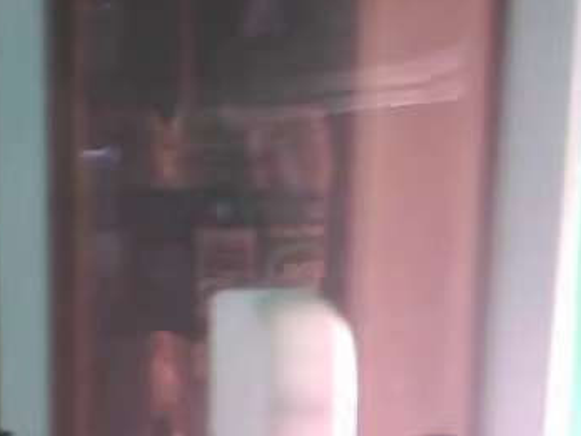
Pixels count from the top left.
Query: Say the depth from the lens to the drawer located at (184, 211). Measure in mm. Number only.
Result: 154
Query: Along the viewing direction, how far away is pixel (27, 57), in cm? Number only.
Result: 14.6
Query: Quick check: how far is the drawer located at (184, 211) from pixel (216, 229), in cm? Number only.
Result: 0.7
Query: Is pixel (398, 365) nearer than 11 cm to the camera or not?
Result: no
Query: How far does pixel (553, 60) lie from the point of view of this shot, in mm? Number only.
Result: 154
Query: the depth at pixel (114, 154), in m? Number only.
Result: 0.152
